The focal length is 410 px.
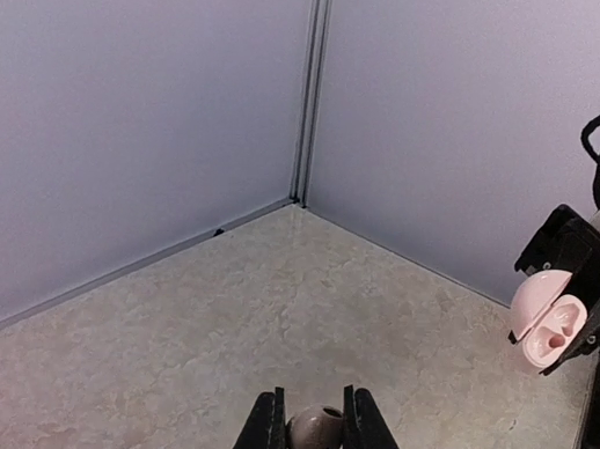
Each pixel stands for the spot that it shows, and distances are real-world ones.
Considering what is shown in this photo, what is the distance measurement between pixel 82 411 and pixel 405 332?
0.465 m

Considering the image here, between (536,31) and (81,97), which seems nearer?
(81,97)

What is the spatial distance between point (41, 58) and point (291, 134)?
0.573m

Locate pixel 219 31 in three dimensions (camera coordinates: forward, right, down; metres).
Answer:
(0.638, -0.139, -0.328)

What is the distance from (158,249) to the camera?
740 millimetres

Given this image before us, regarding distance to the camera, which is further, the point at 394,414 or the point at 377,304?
the point at 377,304

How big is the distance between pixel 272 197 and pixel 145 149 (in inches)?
14.78

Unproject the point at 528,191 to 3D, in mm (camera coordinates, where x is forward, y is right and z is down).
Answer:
(648, 406, -55)

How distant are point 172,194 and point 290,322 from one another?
1.034 feet

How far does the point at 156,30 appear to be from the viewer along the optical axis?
0.550m

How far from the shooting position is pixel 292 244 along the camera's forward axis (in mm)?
783

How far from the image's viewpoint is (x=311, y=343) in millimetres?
565

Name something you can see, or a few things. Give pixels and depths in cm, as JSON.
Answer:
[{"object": "case", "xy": [549, 319], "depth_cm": 17.3}, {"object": "pale pink earbud", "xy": [315, 433], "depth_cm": 9.1}]

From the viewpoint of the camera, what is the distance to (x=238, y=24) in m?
0.662

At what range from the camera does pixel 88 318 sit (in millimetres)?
543

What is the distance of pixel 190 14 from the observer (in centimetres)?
58.0

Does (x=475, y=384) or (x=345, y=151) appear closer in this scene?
(x=475, y=384)

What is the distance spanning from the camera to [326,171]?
0.939m
